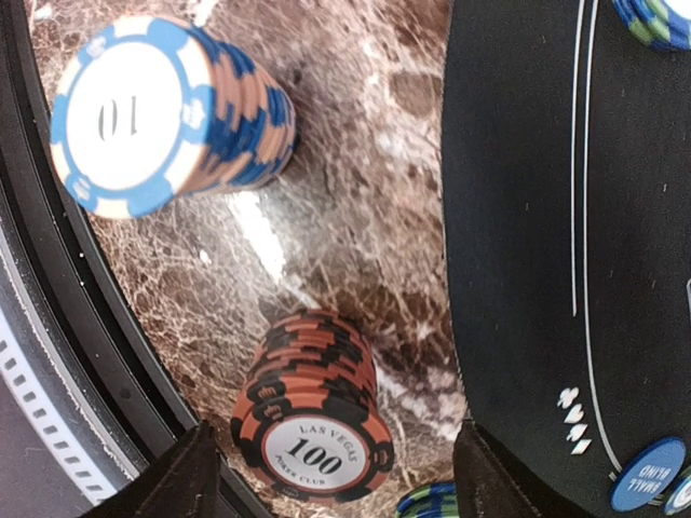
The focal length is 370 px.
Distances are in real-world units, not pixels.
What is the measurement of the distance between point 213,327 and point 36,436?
0.163 metres

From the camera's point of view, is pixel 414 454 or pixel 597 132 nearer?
pixel 597 132

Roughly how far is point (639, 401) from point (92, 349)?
0.794 ft

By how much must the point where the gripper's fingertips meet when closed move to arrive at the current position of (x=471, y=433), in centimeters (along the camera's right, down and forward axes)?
(3.5, -0.6, -0.8)

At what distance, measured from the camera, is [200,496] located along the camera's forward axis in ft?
0.259

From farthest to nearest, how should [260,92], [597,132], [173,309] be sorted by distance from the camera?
1. [173,309]
2. [597,132]
3. [260,92]

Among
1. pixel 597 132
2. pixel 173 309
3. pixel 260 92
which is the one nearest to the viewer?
pixel 260 92

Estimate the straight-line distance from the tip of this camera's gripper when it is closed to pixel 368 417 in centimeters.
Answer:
2.3

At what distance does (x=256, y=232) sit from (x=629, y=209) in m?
0.130

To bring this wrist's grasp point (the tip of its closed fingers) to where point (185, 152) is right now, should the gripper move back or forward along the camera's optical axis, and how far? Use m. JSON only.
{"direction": "back", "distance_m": 0.036}

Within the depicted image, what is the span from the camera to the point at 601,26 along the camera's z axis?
88mm

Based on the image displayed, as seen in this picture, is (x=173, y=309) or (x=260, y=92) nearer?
(x=260, y=92)

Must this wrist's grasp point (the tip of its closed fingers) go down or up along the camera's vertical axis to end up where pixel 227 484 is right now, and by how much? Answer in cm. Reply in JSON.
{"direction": "down", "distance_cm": 5.3}

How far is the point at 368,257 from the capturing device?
4.57 inches

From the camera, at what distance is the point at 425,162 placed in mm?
108

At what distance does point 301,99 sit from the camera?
0.108 meters

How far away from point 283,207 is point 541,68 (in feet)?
0.315

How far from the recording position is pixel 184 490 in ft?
0.229

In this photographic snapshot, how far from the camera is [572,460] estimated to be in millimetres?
124

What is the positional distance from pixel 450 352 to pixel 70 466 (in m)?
0.220

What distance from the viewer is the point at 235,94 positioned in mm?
65

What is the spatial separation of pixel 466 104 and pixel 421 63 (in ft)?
0.062

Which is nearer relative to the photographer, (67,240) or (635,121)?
(635,121)

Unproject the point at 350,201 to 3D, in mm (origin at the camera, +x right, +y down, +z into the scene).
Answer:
(5, -18, 113)

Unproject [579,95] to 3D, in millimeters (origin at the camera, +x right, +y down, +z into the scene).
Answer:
(80, -54, 95)

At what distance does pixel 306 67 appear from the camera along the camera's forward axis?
0.345 ft

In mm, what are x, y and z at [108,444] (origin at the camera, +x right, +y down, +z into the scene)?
(-114, 93, 146)
